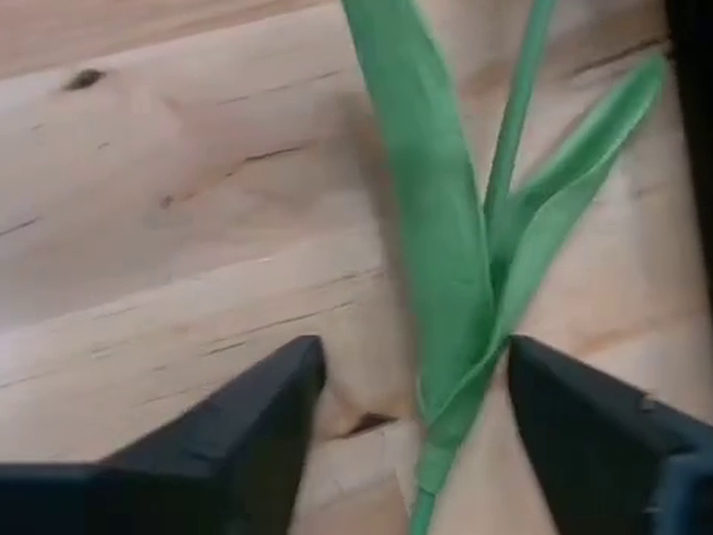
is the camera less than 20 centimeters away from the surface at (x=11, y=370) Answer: Yes.
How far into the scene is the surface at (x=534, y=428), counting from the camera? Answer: About 9.0 centimeters.
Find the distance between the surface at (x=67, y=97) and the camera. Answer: About 9.2 centimeters.
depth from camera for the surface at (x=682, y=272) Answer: About 11.9 centimeters.
